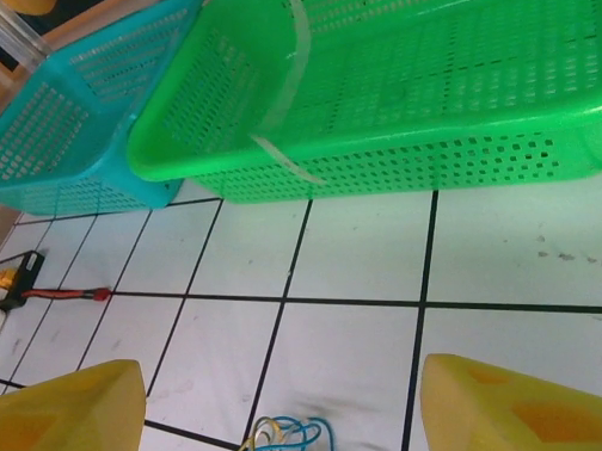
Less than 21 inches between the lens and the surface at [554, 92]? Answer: Yes.
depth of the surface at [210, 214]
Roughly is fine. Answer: 17 inches.
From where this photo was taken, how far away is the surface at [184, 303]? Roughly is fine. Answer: 15 inches.
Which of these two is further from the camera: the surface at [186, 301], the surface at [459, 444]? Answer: The surface at [186, 301].
